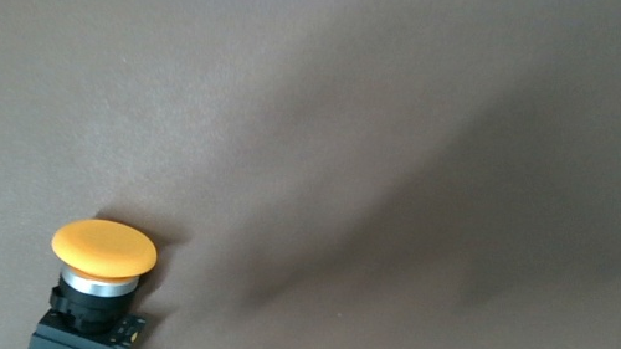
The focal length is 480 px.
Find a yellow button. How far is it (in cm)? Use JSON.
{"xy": [104, 250], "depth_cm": 18.0}
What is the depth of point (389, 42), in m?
0.19
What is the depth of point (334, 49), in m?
0.19
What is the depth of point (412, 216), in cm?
20.1
